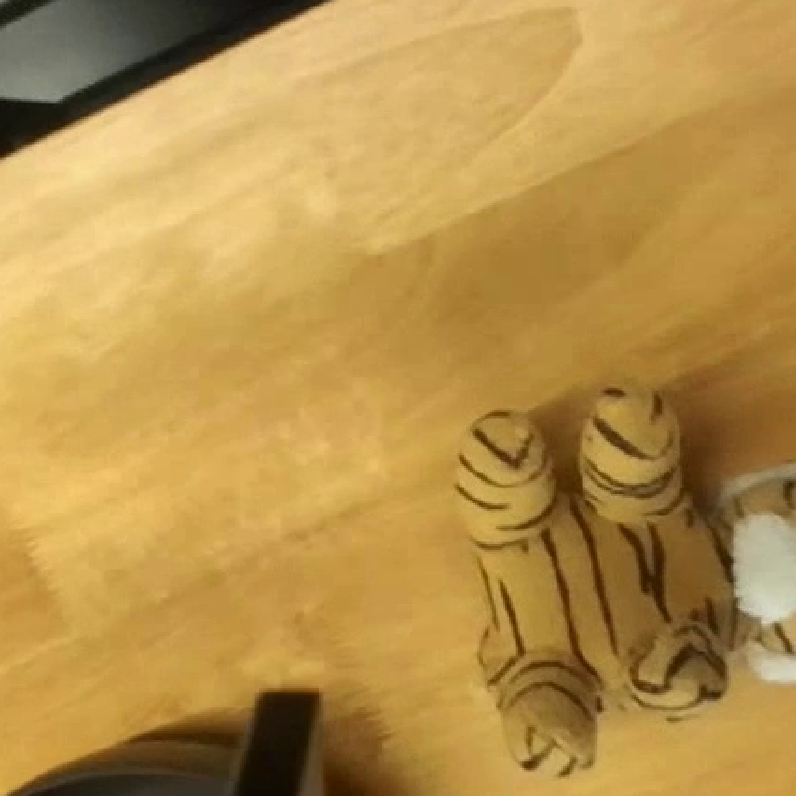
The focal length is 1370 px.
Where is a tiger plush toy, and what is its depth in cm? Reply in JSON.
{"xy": [642, 584], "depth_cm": 42.2}
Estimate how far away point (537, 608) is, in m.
0.425
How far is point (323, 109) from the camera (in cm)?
41.6
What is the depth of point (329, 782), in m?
0.487
